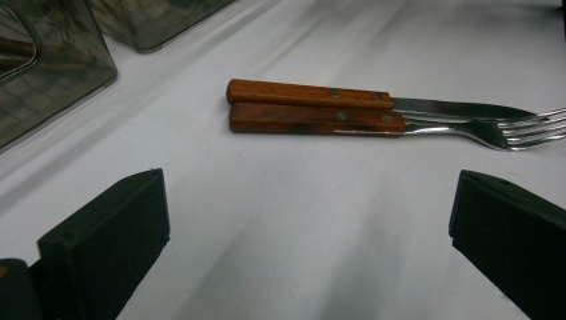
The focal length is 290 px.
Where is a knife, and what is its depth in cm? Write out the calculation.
Position in the image: (354, 98)
Opposite edges: (227, 91), (532, 114)
Size in the image = sqrt((532 - 227)^2 + (114 - 91)^2) = 306 px
Real size ≈ 18.8 cm
Distance = focal length * real size / size in the image = 290 * 18.8 / 306 = 17.8 cm
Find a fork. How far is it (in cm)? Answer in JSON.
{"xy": [374, 123], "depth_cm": 16.2}
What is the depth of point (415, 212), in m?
0.142
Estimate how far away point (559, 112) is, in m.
0.181
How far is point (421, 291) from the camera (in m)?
0.119
